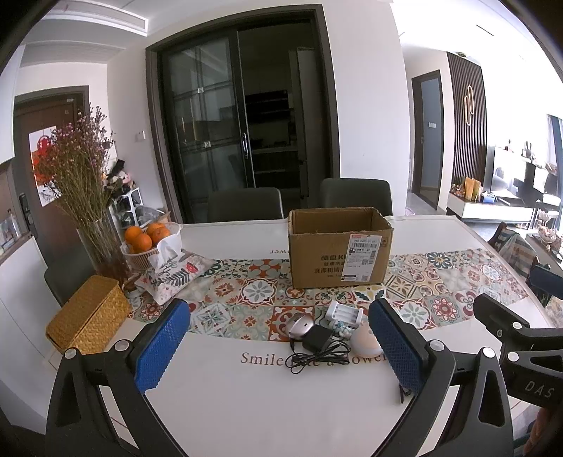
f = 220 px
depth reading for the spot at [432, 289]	44.8 centimetres
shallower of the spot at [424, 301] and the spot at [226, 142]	The spot at [424, 301]
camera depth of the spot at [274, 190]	94.9 centimetres
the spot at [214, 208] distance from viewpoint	101.1 centimetres
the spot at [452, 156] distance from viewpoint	198.5 centimetres
